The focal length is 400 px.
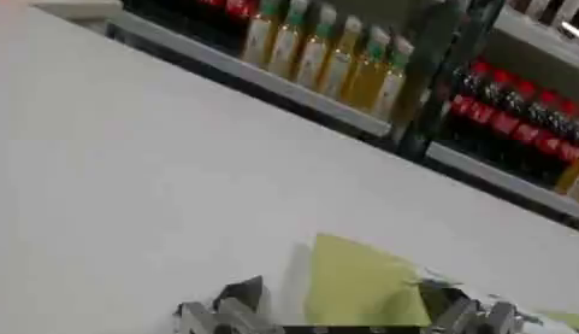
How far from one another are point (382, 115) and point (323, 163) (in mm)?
661

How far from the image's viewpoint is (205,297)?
0.671 ft

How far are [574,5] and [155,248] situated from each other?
1.15 m

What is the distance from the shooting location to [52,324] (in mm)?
164

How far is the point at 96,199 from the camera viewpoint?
0.24 metres

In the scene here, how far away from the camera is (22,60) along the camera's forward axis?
1.250 ft

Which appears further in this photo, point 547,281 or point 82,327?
point 547,281

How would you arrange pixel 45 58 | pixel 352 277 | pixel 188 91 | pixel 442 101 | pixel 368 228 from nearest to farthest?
pixel 352 277
pixel 368 228
pixel 45 58
pixel 188 91
pixel 442 101

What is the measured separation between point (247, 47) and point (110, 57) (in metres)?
0.58

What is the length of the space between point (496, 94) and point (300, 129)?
761 millimetres

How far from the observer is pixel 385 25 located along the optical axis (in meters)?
1.24

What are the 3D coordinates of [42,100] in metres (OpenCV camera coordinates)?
(-0.193, -0.051, 0.329)

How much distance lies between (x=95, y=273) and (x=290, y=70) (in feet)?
2.96

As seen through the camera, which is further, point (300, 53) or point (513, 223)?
point (300, 53)

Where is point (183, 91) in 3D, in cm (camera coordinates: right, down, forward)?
(-11.9, -8.5, 46.6)

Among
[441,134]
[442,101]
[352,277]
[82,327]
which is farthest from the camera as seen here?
[441,134]

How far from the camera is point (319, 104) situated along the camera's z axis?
1.04m

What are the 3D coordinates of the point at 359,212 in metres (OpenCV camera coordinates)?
(0.064, 0.042, 0.359)

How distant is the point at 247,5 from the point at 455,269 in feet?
2.80

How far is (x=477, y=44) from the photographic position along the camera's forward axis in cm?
87.9

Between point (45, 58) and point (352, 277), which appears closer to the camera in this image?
point (352, 277)

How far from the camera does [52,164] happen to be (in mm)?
259

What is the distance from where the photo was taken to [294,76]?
105.1 cm
